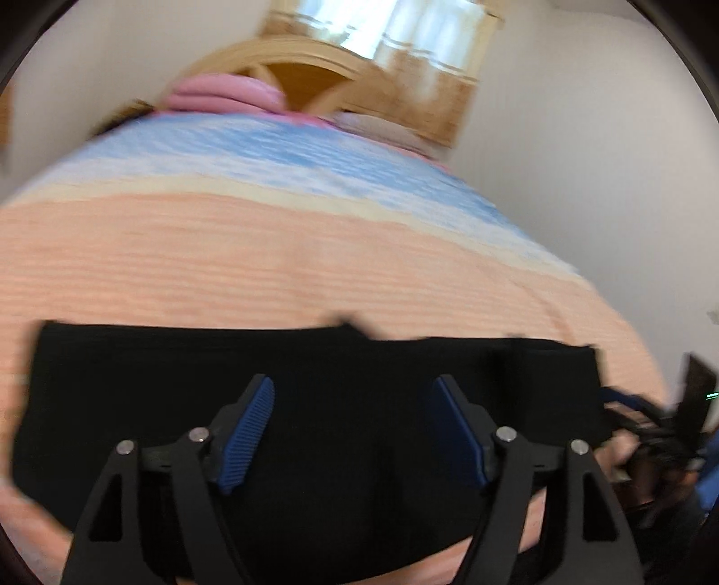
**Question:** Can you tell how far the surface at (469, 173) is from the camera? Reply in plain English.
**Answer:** The surface at (469, 173) sits 190 cm from the camera.

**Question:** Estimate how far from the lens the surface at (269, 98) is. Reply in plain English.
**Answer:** The surface at (269, 98) sits 104 cm from the camera.

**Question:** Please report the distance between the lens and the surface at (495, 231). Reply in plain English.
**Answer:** From the lens, the surface at (495, 231) is about 64 cm away.

